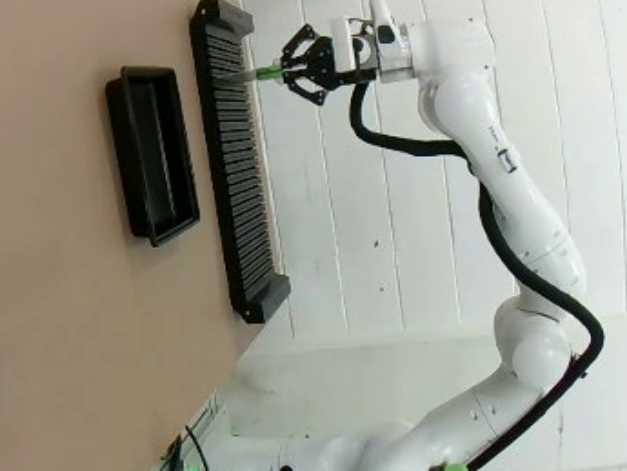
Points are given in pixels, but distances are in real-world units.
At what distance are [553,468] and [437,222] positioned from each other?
3.141ft

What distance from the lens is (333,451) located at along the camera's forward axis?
3.591 ft

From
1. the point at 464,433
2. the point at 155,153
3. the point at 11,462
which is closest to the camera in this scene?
the point at 11,462

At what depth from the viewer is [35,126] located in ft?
1.707

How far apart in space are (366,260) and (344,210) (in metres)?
0.181

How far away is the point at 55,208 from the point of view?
53.9 centimetres

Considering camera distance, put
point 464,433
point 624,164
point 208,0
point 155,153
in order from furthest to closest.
point 624,164
point 464,433
point 208,0
point 155,153

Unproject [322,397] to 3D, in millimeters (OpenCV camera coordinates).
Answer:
(34, 549, 2197)

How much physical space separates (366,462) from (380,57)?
65.6 centimetres

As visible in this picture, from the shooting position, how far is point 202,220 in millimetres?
884

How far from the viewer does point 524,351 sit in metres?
0.912

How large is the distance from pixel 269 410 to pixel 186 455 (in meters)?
1.218

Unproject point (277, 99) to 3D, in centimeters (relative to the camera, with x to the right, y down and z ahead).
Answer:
(-11.6, -45.1, 214.4)

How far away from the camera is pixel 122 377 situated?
62.2 centimetres

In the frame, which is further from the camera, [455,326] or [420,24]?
[455,326]

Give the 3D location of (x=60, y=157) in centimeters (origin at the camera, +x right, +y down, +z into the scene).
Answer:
(-22.4, -7.3, 55.7)

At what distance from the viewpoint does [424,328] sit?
2145mm

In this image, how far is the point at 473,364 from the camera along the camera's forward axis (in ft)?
6.844

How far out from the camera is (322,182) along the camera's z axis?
2152mm

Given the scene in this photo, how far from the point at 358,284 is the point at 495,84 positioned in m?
0.791

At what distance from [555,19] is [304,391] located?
150.2cm

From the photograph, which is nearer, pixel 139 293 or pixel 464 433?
pixel 139 293

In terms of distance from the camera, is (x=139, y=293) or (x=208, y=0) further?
(x=208, y=0)
